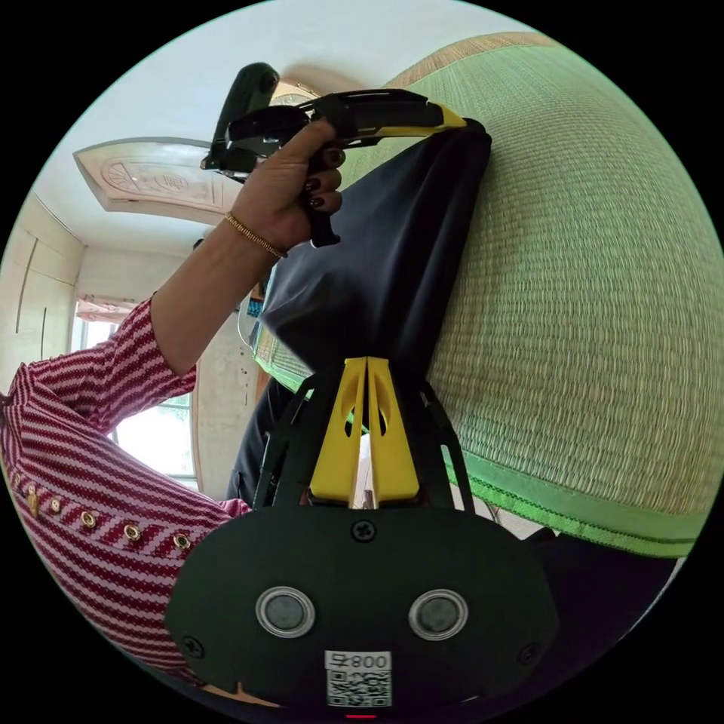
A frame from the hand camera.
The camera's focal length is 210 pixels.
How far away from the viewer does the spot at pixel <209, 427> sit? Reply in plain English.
The range from the camera to the spot at pixel <209, 427> is 253.6 cm.

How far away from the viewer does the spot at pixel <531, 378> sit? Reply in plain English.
The range from the camera to the spot at pixel <531, 378> is 11.7 cm.

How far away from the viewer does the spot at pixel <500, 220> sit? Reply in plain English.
The range from the camera to the spot at pixel <500, 220> is 14.1 cm.

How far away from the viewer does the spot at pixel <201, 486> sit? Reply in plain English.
The range from the camera to the spot at pixel <201, 486> is 249.6 cm.

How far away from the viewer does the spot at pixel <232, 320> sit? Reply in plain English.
The range from the camera to the spot at pixel <232, 320> is 250.4 cm.

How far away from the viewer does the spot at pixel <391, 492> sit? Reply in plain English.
The range from the camera to the spot at pixel <391, 492> is 6.1 cm.

